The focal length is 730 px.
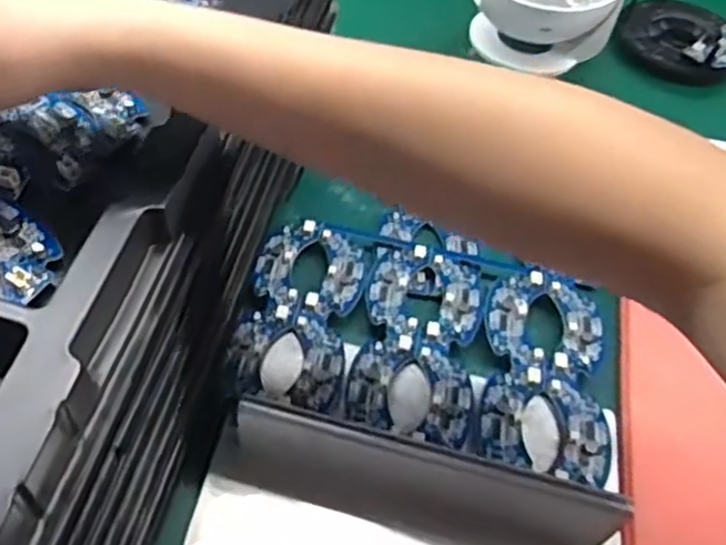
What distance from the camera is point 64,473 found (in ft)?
0.777

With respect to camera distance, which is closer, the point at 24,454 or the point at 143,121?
the point at 24,454

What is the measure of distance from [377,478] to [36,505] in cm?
17.6

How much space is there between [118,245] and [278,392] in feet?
0.550

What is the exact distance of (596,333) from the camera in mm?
449

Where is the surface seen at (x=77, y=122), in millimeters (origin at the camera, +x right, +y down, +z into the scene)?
(-128, -67, 309)

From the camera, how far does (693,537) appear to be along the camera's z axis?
41.4 cm

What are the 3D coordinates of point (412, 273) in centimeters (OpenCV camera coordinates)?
(2.8, -0.2, 46.0)

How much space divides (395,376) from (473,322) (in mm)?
58

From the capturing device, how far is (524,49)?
0.622m

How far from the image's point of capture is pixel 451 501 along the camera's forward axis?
0.364 meters

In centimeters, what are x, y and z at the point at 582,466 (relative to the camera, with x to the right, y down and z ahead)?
(10.6, 9.2, 40.2)

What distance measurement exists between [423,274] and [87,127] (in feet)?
0.753

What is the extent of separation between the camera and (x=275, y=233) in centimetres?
45.6

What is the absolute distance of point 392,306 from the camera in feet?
1.449

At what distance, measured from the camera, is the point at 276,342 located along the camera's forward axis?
0.421 m

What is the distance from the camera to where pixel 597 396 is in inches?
17.27

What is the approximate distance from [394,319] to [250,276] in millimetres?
88

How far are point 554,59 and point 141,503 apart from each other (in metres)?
0.474
